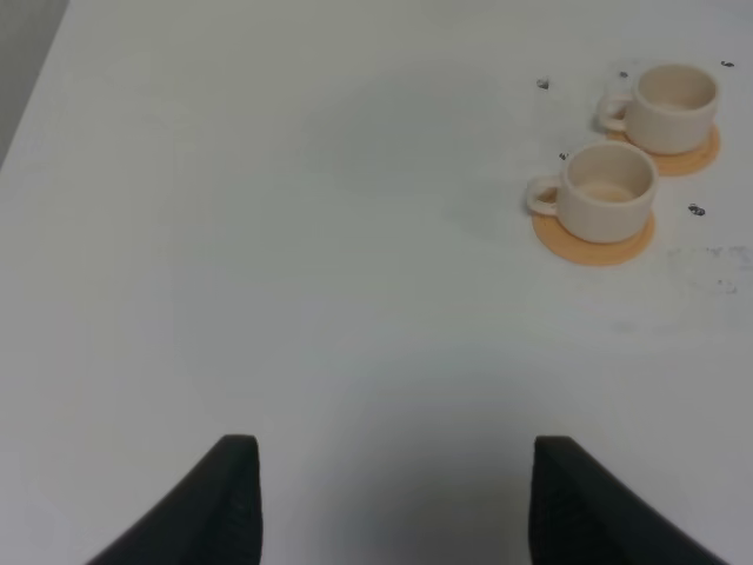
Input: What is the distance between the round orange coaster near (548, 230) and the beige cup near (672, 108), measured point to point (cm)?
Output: 12 cm
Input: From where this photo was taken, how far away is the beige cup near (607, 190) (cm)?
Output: 42 cm
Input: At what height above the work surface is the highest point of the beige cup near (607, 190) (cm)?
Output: 4 cm
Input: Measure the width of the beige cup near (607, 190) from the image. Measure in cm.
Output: 5 cm
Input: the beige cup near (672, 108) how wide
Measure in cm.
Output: 7 cm
